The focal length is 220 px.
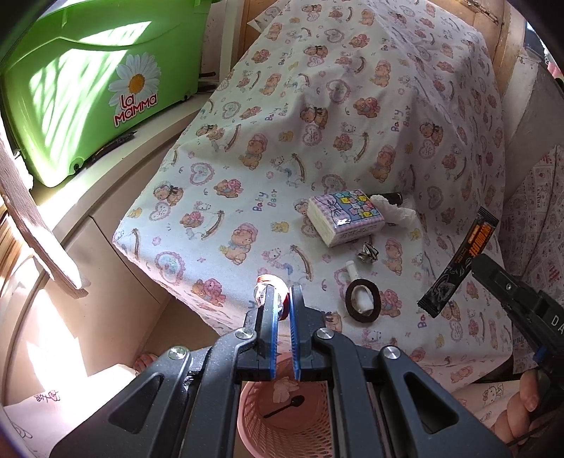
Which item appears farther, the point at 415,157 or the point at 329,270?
the point at 415,157

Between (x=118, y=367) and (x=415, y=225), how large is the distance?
0.63m

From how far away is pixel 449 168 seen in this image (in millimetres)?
232

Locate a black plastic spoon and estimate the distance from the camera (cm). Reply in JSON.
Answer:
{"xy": [297, 401], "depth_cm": 43.6}

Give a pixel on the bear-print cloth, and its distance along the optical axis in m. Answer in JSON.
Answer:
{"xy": [317, 106], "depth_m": 0.238}

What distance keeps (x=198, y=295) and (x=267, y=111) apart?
0.785ft

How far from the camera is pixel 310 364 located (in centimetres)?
6.4

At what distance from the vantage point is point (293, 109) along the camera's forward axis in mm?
240

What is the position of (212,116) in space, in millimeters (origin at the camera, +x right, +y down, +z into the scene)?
(-108, -189, 295)

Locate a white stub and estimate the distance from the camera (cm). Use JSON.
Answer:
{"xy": [353, 270], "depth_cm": 19.5}

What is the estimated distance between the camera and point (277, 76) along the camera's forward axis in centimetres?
26.7

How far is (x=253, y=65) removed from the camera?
0.28 meters

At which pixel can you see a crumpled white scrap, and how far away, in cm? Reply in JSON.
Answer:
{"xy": [284, 388], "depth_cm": 45.2}

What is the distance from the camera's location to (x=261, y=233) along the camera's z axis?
217 mm

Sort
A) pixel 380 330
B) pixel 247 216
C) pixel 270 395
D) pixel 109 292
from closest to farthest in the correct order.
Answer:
pixel 380 330 < pixel 247 216 < pixel 109 292 < pixel 270 395

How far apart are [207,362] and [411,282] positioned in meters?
0.22

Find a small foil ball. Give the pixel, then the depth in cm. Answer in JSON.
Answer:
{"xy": [368, 253], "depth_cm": 19.7}

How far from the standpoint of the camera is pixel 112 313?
29.8 cm

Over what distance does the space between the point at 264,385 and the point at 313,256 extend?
441 mm

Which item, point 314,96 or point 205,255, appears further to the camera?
point 314,96

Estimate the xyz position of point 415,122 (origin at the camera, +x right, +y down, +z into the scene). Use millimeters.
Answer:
(173, -146, 211)

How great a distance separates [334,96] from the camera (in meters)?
0.23

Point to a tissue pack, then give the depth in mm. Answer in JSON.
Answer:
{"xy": [344, 218], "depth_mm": 205}
